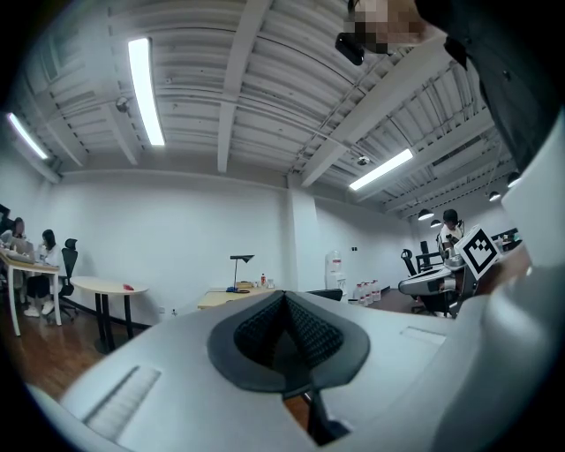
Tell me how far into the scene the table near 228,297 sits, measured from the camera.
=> Approx. 1.25 m
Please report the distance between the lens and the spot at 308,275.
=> Approx. 2.20 m
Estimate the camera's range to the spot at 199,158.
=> Approx. 2.16 m
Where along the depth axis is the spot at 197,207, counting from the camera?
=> Approx. 2.03 m
